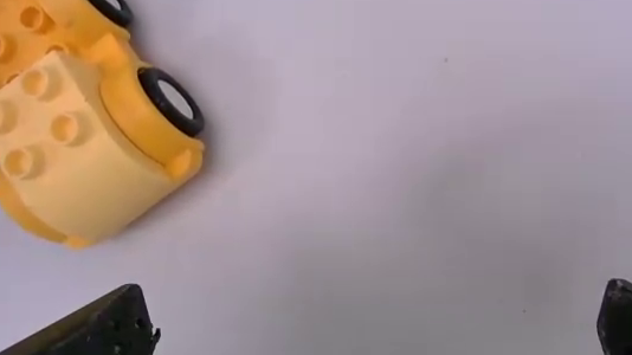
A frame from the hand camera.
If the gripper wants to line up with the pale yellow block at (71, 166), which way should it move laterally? Left.
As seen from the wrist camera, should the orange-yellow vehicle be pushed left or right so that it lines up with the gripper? Right.
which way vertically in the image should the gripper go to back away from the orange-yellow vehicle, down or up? Down.
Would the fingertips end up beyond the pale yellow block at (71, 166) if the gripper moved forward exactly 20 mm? No.
